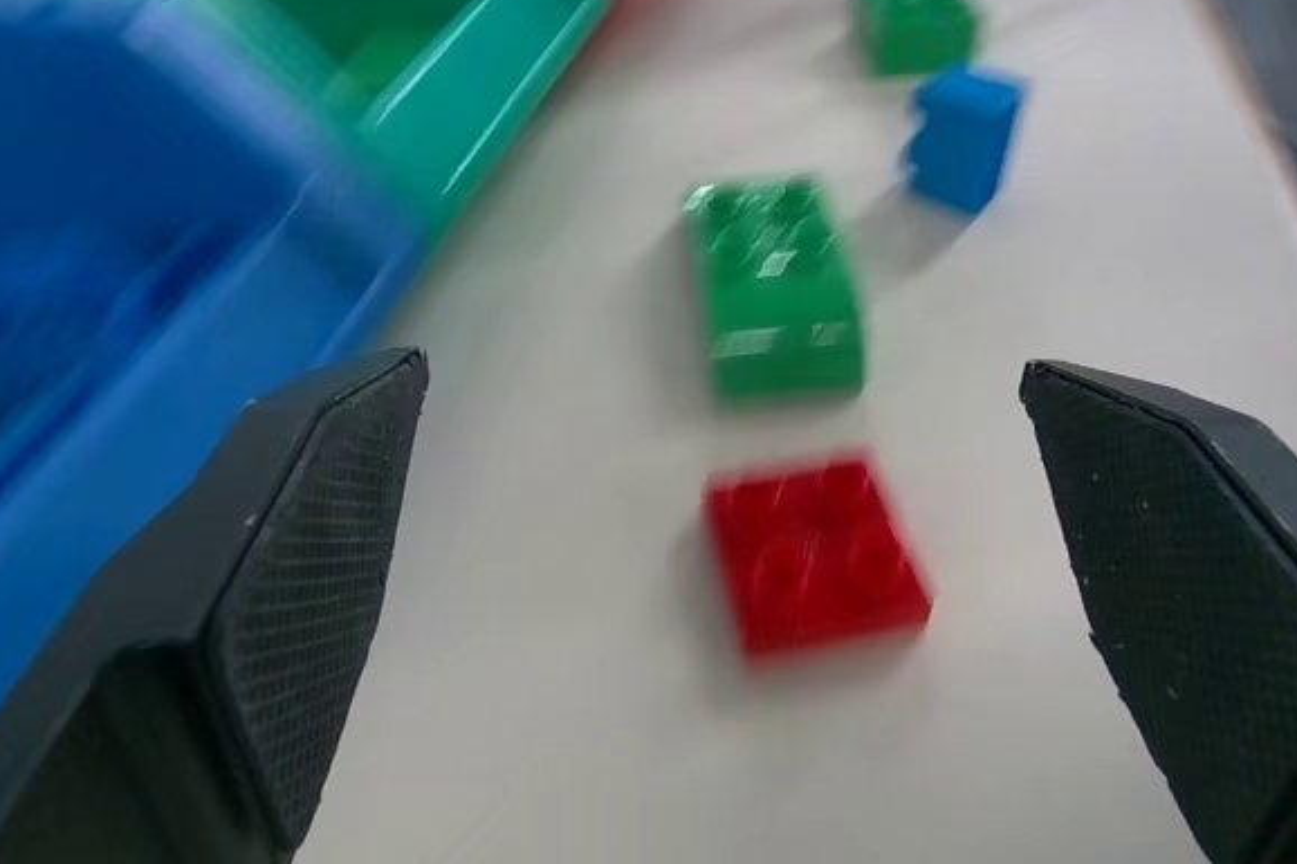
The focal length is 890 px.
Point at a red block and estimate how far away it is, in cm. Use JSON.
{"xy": [815, 555], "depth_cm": 15.1}
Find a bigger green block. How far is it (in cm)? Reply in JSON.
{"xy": [775, 279], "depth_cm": 19.1}
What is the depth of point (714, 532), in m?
0.16
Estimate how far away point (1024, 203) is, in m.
0.23
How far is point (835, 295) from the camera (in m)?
0.19
